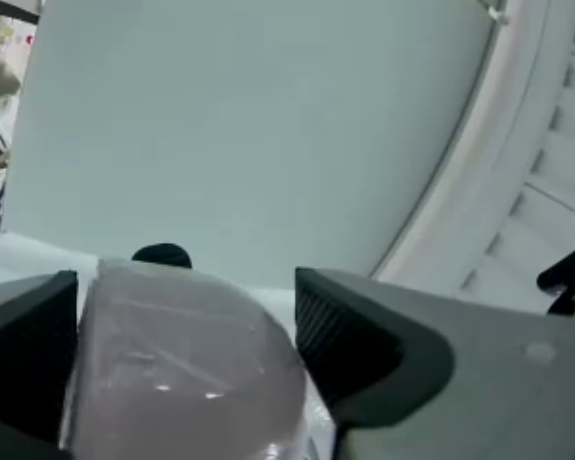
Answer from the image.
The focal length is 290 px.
As far as I can tell, point (225, 77) is 91.2 cm from the camera.
As far as I can tell, point (255, 18) is 83.4 cm from the camera.
As far as I can tell, point (311, 39) is 95.6 cm from the camera.
As far as I can tell, point (240, 31) is 84.0 cm from the camera.
As far as I can tell, point (322, 133) is 119.7 cm from the camera.
As far as I can tell, point (355, 31) is 100.6 cm from the camera.
